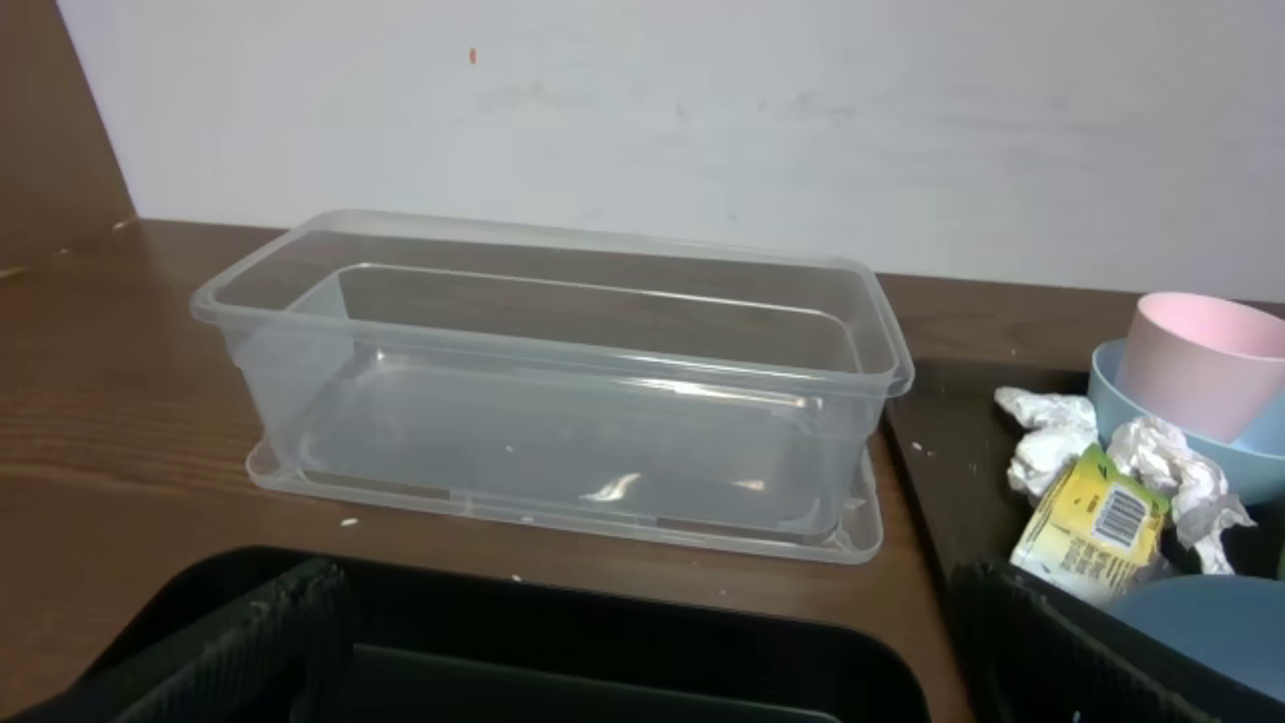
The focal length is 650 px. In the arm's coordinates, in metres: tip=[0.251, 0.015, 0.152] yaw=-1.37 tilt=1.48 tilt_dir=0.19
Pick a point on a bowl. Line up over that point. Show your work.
Bowl: pixel (1251, 458)
Where the gripper would land: below the image
Gap right in the image: about 0.308 m
Gap up in the image: about 0.183 m
Image right, in the arm's axes = (cos(yaw), sin(yaw)) = (cos(-1.37), sin(-1.37)) = (0.199, -0.980)
Image up, in the arm's axes = (-sin(yaw), cos(yaw)) = (0.980, 0.199)
Move = gap right * image right + gap up * image up = 0.308 * (0.199, -0.980) + 0.183 * (0.980, 0.199) = (0.241, -0.265) m
Target = tip + move = (0.251, 0.015) + (0.241, -0.265) = (0.492, -0.250) m
Distance to move = sqrt(0.241^2 + (-0.265)^2) = 0.358 m
Lined up before the move (within 0.02 m)? 0.358 >= 0.02, so no
